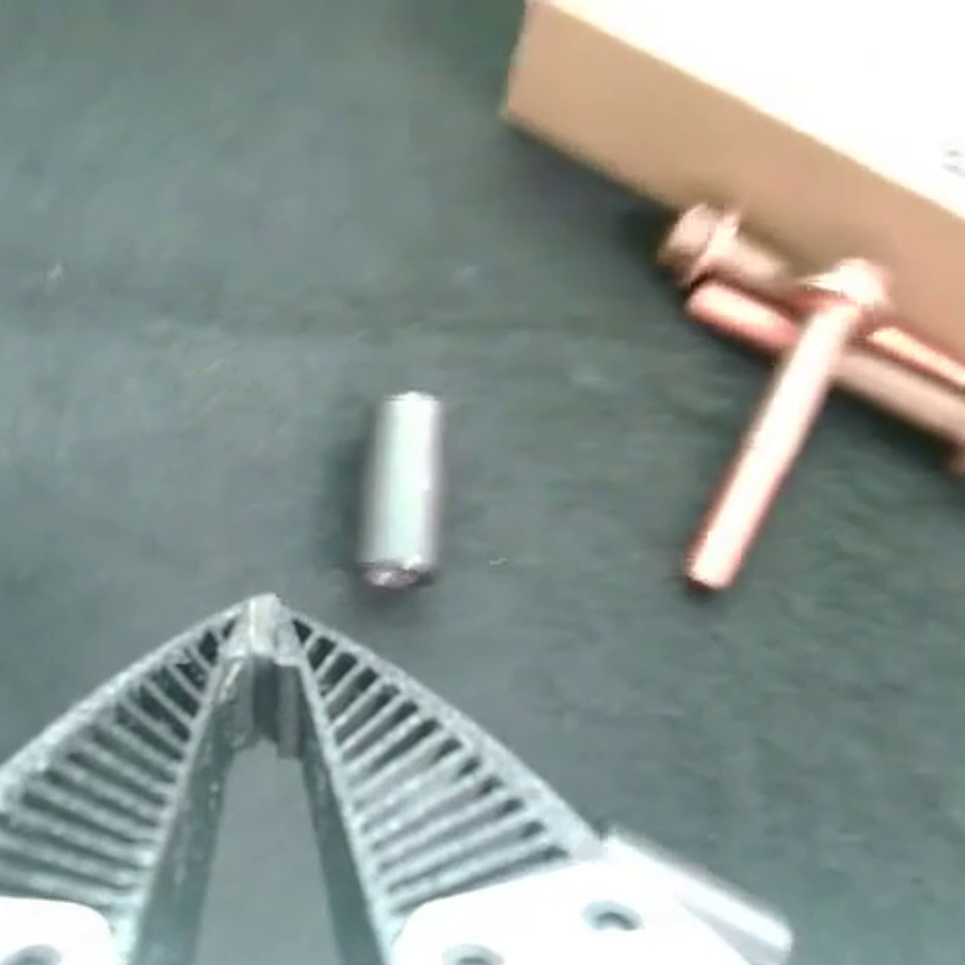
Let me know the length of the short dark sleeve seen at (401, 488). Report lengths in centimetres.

Maybe 4.0 cm.

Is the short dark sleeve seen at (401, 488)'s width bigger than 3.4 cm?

No

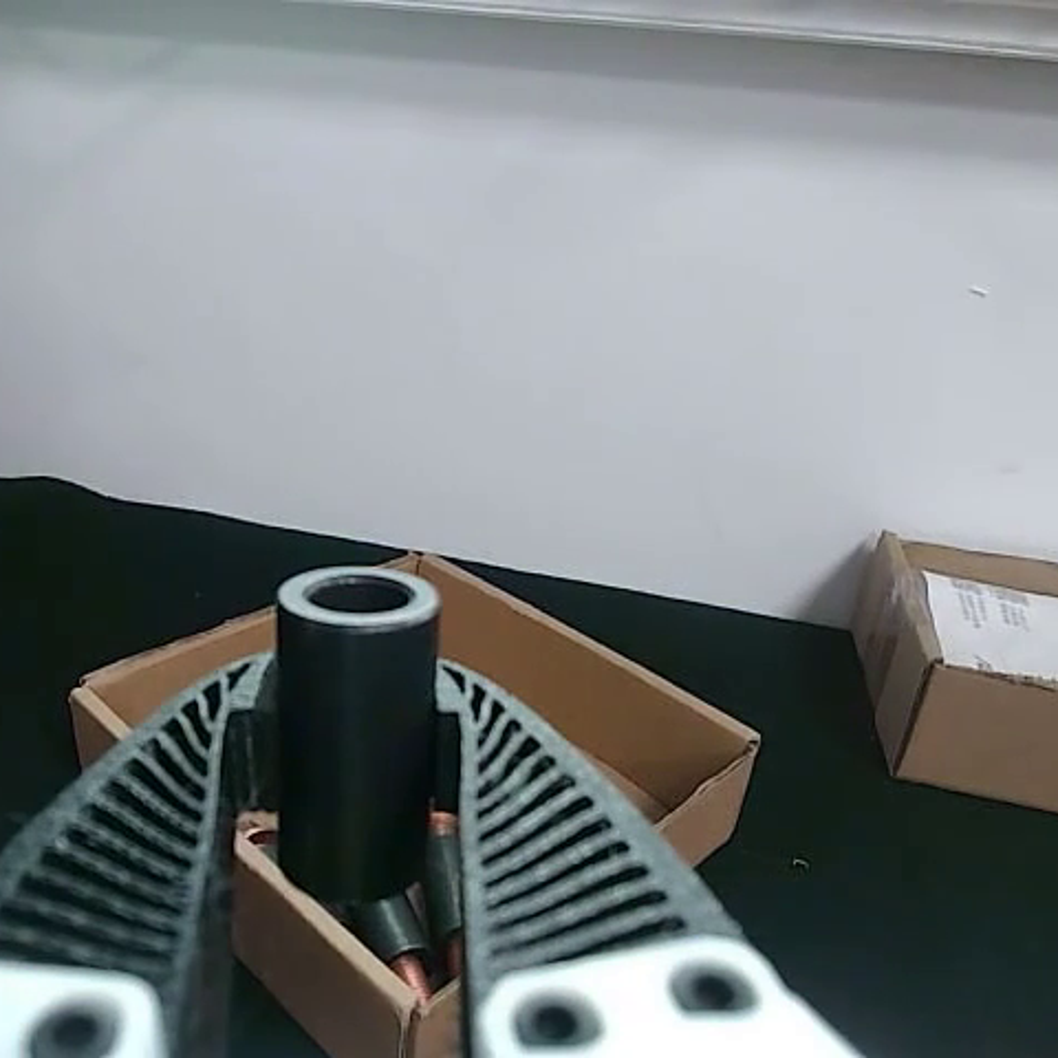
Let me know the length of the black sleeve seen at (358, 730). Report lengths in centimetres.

Maybe 4.1 cm.

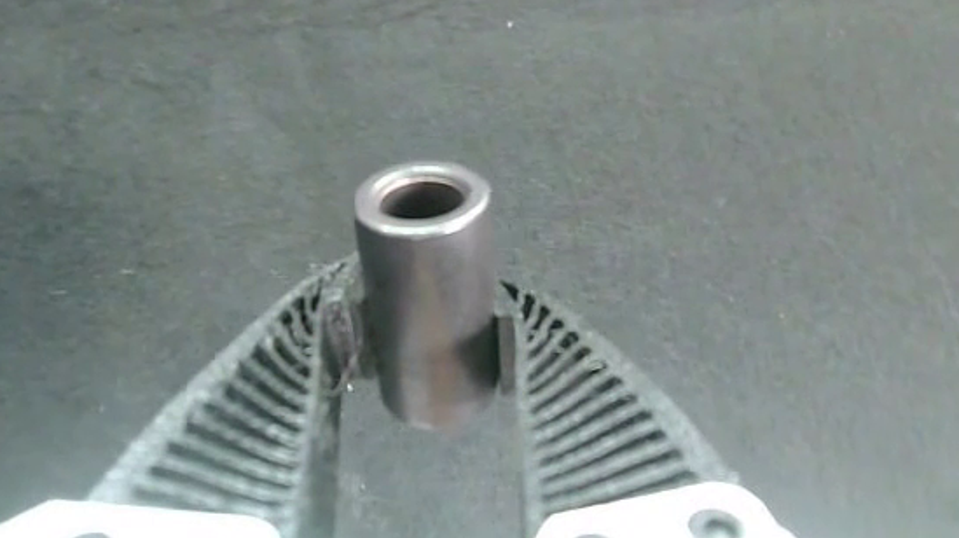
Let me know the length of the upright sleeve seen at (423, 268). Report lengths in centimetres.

Maybe 4.2 cm.

